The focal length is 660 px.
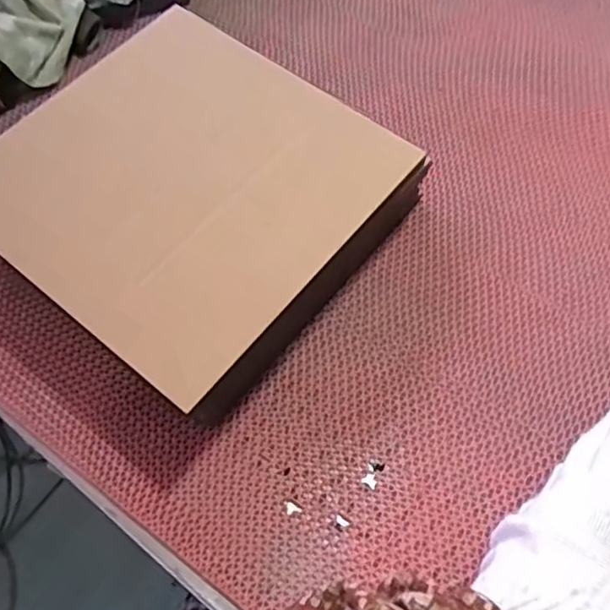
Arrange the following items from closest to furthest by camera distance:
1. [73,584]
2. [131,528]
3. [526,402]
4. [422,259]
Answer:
[131,528]
[526,402]
[422,259]
[73,584]

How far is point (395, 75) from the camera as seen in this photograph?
0.592m

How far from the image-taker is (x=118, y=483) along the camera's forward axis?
0.422m

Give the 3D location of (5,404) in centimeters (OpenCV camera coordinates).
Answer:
(-21.3, 7.1, 45.7)

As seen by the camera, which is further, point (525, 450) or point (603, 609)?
point (525, 450)

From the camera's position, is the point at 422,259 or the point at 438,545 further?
the point at 422,259

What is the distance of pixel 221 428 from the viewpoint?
438 mm

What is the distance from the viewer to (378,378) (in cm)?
46.4

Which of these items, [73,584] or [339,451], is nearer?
[339,451]

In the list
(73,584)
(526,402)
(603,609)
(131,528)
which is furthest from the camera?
(73,584)

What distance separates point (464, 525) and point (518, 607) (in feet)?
0.419

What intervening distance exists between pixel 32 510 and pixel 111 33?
0.822 m

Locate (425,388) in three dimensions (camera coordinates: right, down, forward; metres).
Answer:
(0.083, 0.057, 0.464)

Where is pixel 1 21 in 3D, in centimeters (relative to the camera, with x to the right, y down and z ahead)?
(-25.5, -23.8, 53.1)

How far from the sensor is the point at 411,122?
0.570 meters

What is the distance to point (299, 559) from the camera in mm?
408

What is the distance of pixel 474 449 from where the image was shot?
17.42 inches

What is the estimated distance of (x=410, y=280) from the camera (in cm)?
50.0

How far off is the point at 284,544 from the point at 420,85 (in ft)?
1.325

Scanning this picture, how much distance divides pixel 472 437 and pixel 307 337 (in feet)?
0.424

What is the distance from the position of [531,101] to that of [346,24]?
0.182 m

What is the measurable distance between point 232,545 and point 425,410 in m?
0.155

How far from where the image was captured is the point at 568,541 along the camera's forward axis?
309 mm
